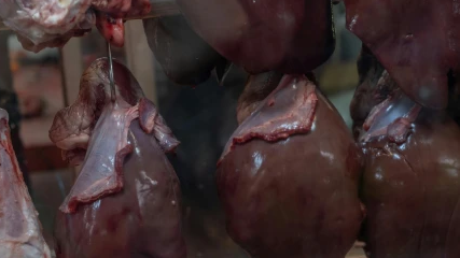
Question: Report the point-to-point distance between the glossy organ meat located at (123, 221) and the metal hook located at (111, 73).
Answer: 0.17 m

